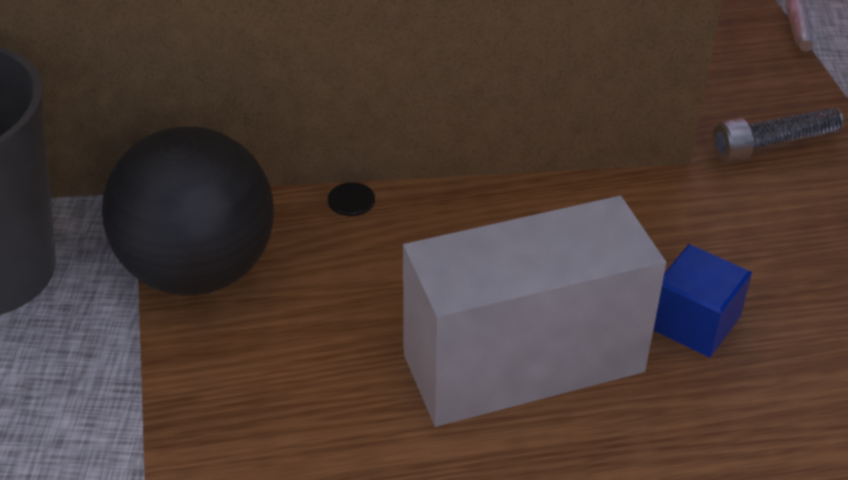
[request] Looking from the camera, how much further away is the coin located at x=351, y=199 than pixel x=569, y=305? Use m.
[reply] That's about 0.110 metres.
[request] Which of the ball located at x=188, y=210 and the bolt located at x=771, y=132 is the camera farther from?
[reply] The bolt is more distant.
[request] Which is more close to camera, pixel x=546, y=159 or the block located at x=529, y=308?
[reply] The block located at x=529, y=308, I think.
